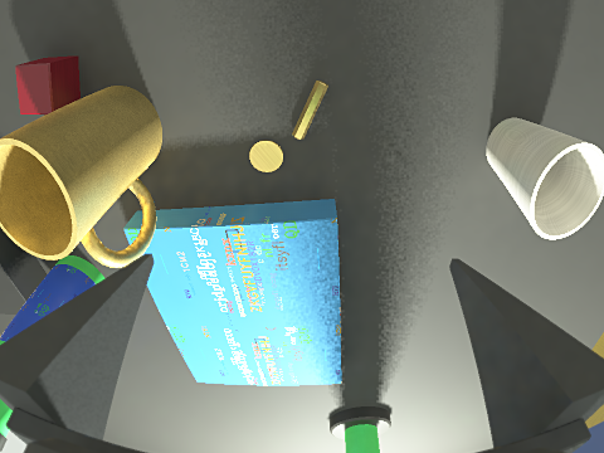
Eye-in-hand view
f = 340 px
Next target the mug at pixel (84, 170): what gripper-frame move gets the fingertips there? 0.10 m left, 0.01 m up, 0.05 m forward
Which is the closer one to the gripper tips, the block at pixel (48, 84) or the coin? The coin
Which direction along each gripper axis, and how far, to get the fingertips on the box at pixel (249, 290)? 0.04 m left, 0.12 m down, 0.12 m forward
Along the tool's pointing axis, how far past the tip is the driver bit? 0.14 m
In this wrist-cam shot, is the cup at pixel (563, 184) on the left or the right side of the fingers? Right
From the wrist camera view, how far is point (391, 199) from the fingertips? 0.17 m
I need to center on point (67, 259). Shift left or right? Left
